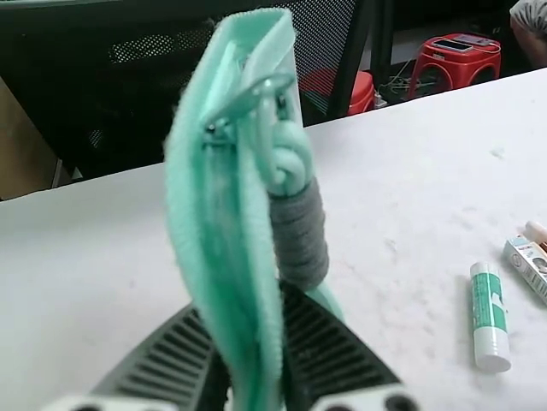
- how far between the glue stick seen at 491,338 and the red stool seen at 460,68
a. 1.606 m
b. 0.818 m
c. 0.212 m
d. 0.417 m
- a
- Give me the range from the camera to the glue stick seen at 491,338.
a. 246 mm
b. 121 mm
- a
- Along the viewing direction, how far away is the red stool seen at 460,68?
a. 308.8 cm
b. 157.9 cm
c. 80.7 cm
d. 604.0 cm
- b
